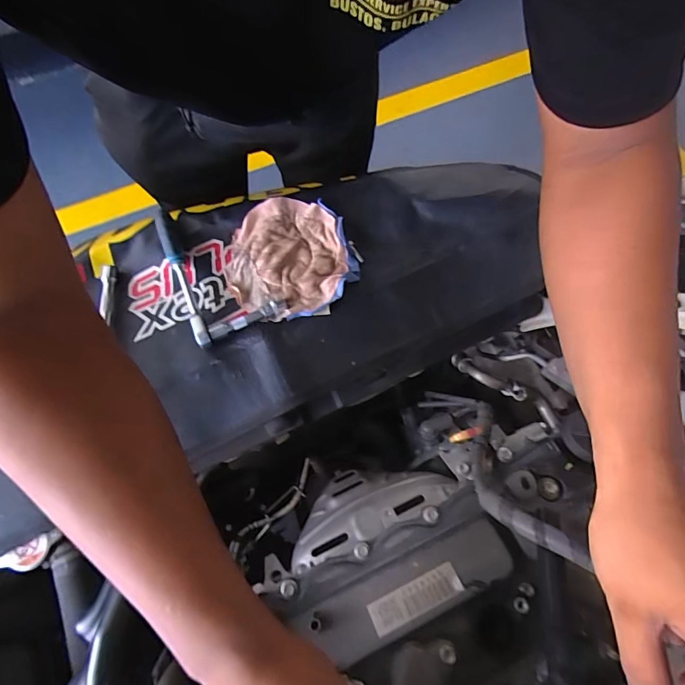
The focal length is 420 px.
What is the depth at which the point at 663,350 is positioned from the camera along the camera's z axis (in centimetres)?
27.2

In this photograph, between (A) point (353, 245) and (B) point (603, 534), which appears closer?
(B) point (603, 534)

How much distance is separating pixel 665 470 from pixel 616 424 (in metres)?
0.034

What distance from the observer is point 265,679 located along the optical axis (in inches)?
9.39

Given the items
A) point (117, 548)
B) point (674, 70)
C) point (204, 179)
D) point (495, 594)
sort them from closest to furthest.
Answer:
1. point (117, 548)
2. point (674, 70)
3. point (495, 594)
4. point (204, 179)

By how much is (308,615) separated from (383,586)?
0.234 ft

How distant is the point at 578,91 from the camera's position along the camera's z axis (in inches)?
11.13

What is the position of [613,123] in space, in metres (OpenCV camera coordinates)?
(0.184, -0.149, 0.282)

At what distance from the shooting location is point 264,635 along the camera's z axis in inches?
9.81

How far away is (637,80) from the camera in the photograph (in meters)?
0.267

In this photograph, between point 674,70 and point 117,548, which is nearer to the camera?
point 117,548

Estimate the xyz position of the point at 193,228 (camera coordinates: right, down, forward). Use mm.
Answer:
(-188, -144, 527)

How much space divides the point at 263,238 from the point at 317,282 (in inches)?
3.53

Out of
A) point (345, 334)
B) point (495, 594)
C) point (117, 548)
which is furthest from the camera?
point (345, 334)

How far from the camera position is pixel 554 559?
13.72 inches

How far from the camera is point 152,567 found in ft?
0.776

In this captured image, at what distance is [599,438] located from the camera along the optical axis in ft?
0.884

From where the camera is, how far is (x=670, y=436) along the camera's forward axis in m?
0.254

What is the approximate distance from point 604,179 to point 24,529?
58.9 centimetres

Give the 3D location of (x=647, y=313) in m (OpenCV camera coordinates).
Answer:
(0.201, -0.019, 0.275)

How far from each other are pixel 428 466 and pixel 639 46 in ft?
1.579

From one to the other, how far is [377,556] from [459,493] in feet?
0.349

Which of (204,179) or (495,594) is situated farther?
(204,179)
